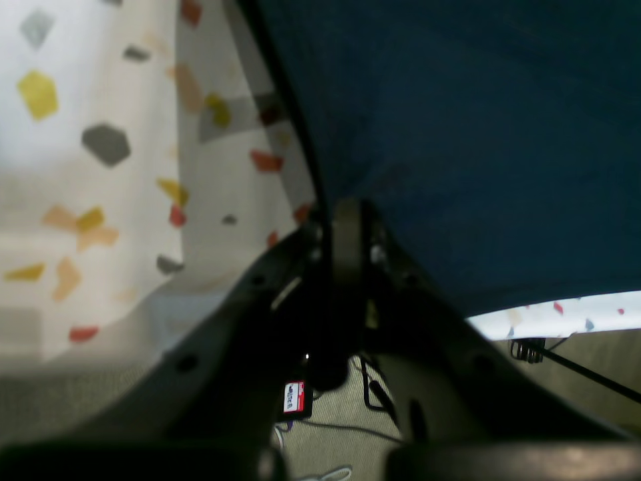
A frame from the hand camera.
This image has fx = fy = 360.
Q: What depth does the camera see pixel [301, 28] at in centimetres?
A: 14.9 centimetres
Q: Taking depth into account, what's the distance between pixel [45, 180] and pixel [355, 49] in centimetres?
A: 12.7 centimetres
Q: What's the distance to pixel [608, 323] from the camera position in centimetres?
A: 22.4 centimetres
